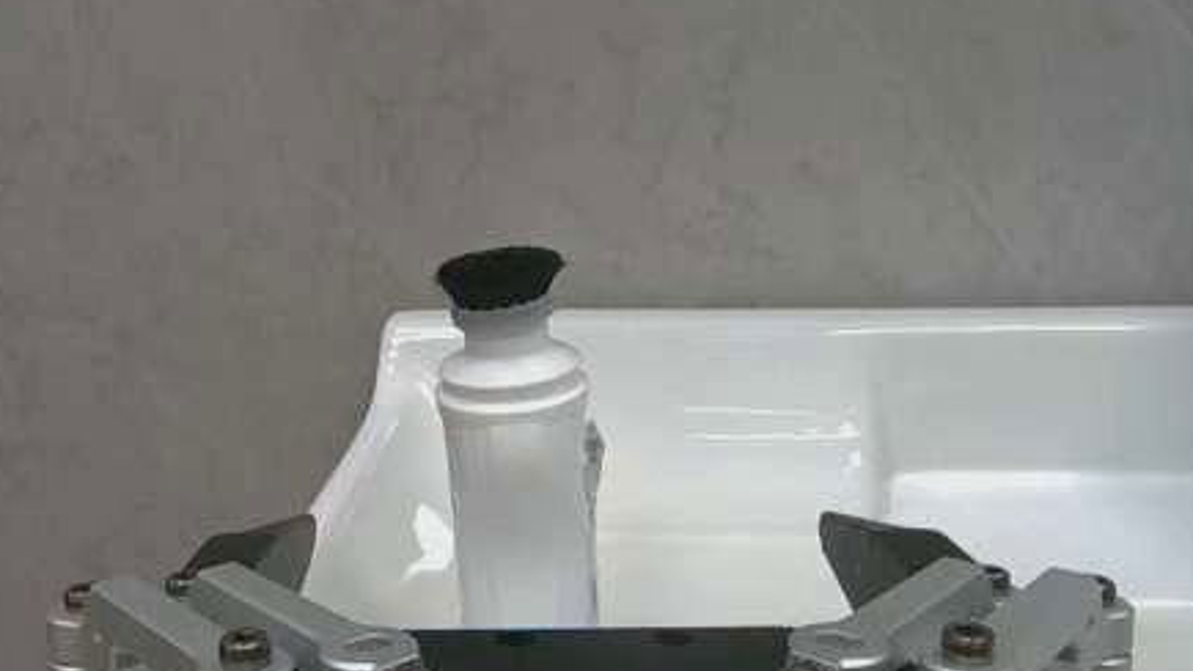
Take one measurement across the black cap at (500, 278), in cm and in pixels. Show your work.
True span ~ 2.8 cm
Edge pixels: (441, 284), (556, 273)
Apparent span = sqrt((556 - 441)**2 + (284 - 273)**2) = 116 px
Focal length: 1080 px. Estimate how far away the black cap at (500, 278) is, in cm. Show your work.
Distance from the camera = focal length * true span / apparent span = 1080 * 2.8 / 116 = 26.1 cm
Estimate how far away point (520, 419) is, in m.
0.255
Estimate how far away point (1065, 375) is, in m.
0.449
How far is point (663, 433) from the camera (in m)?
0.448
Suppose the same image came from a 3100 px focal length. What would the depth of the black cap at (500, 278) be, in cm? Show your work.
Distance from the camera = focal length * true span / apparent span = 3100 * 2.8 / 116 = 74.8 cm
